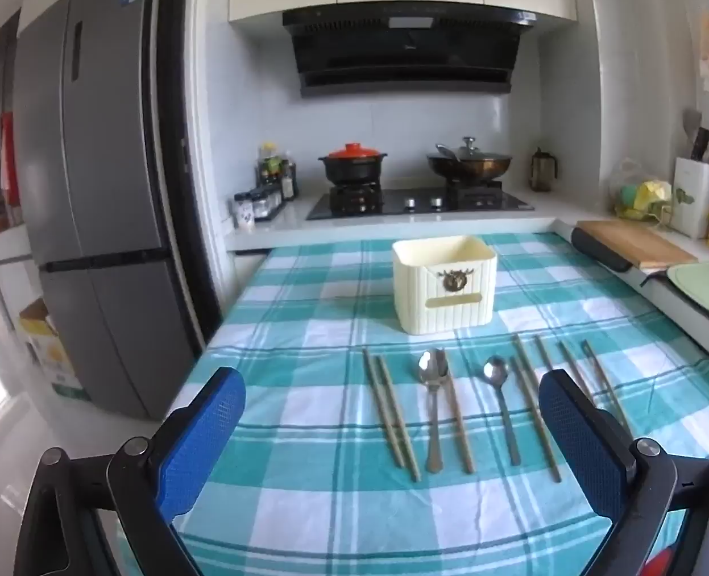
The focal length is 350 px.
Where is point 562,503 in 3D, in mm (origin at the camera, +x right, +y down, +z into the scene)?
(201, 223, 259)

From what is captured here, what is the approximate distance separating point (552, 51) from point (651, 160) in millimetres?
651

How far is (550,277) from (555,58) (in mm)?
1074

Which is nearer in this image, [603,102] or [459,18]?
[603,102]

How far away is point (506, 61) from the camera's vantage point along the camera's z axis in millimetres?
1110

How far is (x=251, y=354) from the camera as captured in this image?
0.57m

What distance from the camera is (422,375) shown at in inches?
18.77

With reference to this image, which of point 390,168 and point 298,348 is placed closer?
point 298,348

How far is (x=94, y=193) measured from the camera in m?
0.93

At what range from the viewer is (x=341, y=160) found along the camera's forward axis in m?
1.15

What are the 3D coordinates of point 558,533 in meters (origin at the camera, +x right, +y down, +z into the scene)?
(0.183, 0.238, 0.230)

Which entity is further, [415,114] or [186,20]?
[415,114]

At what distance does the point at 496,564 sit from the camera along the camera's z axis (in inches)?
8.69

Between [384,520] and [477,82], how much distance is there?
1.49 m

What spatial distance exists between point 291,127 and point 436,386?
52.60 inches

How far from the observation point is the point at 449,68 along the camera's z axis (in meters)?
1.18

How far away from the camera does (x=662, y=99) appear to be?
0.70m

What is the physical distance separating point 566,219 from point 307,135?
1.10 meters

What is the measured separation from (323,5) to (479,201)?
892 mm

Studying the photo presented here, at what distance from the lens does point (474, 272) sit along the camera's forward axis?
0.54 metres

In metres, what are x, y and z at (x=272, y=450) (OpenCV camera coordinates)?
(-0.102, 0.195, 0.383)

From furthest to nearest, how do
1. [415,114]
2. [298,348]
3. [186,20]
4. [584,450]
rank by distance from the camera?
[415,114] → [186,20] → [298,348] → [584,450]

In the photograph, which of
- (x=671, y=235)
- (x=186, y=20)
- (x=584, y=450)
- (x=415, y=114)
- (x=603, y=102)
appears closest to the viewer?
(x=584, y=450)
